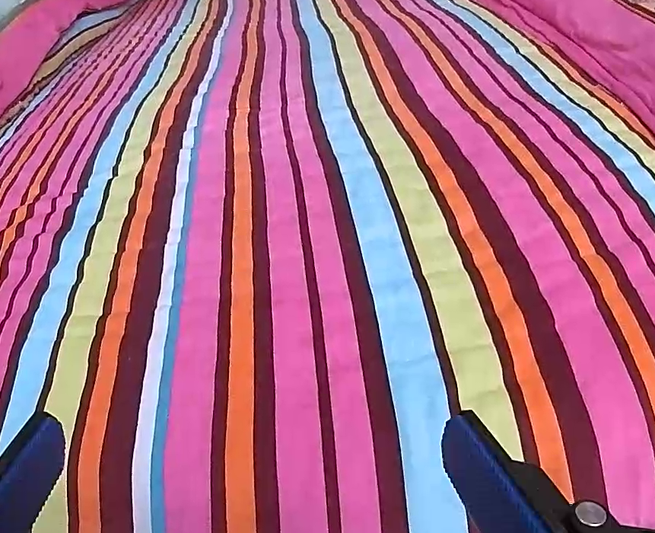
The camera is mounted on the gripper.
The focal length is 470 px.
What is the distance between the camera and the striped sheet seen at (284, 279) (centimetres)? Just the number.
33.1
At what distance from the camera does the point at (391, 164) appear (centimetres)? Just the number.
41.0
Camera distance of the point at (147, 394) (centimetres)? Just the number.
27.6
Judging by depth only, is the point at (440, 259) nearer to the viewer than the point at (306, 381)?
nope
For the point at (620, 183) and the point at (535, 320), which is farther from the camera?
point at (620, 183)
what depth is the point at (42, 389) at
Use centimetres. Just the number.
28.5
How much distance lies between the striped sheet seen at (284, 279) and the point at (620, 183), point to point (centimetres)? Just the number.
30.9
